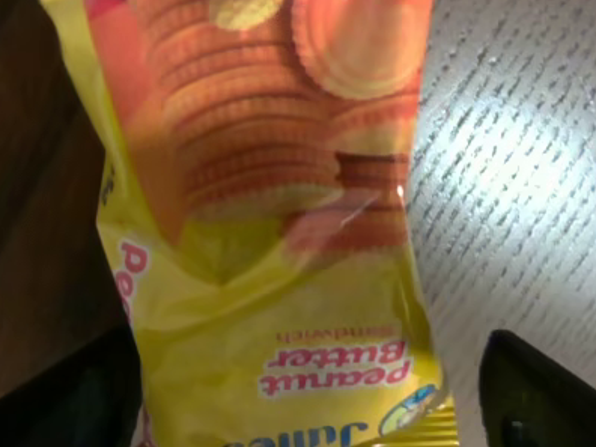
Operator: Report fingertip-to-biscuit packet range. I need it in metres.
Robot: 0.047
